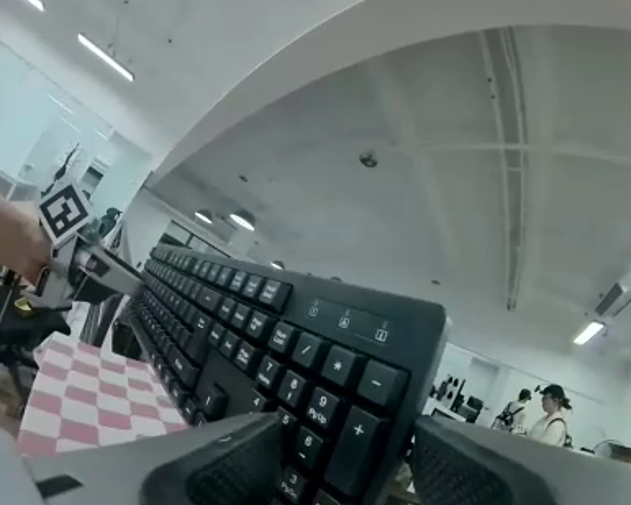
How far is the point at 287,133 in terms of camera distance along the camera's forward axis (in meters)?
3.964

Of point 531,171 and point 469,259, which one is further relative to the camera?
point 469,259

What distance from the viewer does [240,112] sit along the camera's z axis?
1767 mm

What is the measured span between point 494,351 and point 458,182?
4557 mm

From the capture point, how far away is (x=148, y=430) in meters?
0.483

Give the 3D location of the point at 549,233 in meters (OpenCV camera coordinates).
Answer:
(3.062, -0.381, 2.476)

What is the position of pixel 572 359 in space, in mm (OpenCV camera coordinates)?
(5531, 2110, 3332)

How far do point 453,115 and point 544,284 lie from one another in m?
3.454

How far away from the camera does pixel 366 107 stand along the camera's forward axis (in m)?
2.844

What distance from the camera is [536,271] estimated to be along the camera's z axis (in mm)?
3224

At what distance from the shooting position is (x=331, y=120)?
3.308 meters

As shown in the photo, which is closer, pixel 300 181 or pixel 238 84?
pixel 238 84

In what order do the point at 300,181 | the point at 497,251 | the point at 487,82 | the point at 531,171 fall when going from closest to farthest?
the point at 487,82 < the point at 531,171 < the point at 497,251 < the point at 300,181

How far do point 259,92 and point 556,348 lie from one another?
6.850m

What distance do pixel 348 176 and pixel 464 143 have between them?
2.134 metres

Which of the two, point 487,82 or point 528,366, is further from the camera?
point 528,366

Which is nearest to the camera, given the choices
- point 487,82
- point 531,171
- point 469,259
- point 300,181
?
point 487,82

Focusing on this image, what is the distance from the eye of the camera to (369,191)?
13.925 feet

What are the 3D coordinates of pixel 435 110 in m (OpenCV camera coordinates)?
(1.218, -1.563, 2.354)

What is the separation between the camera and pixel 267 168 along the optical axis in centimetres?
508.8

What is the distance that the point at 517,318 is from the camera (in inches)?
188.42

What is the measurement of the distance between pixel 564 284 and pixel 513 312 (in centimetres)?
231.9

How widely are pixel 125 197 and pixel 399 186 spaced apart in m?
5.329
